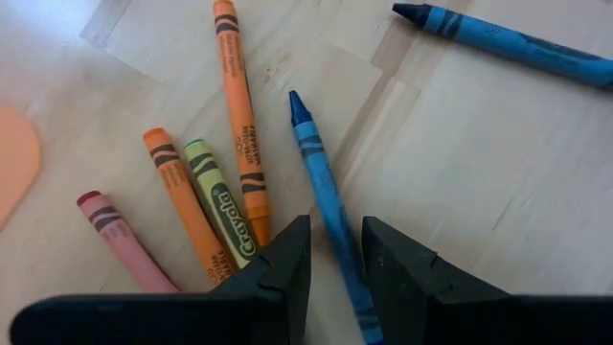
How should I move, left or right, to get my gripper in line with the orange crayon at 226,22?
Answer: Left.
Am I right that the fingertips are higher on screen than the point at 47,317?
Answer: Yes.
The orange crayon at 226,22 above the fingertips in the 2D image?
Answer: Yes.
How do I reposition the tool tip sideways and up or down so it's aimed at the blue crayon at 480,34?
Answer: Right by 5.0 centimetres, then up by 6.5 centimetres.
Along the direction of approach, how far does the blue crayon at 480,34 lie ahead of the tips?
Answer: 2.3 centimetres.
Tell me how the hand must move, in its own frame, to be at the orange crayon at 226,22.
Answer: Left by 4.1 centimetres, then up by 6.9 centimetres, then forward by 3.0 centimetres.
